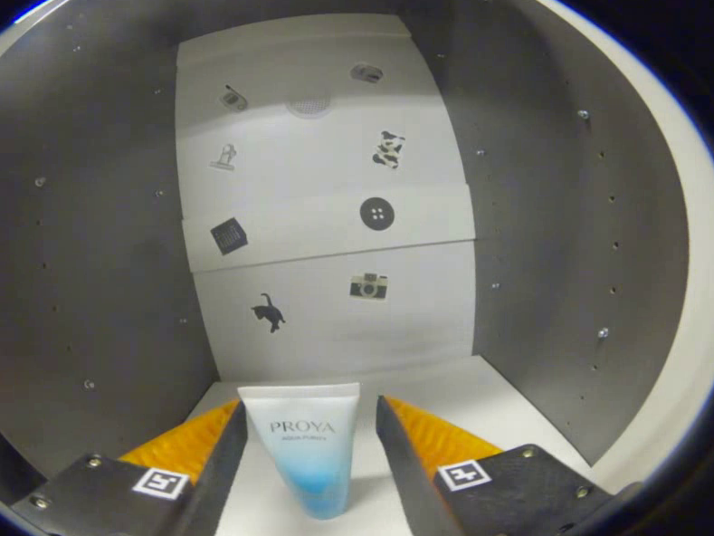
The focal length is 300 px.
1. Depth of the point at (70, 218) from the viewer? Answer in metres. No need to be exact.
~0.13 m
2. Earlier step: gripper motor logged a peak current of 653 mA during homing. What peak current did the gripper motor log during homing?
653 mA
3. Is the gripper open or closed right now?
It's open, with the jaws apart.
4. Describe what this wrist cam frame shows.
A two-finger gripper with orange pads is around a white and blue PROYA tube, inside a grey-walled enclosure with a white back panel covered in small pictures.
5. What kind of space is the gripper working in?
A grey-walled box with a white floor
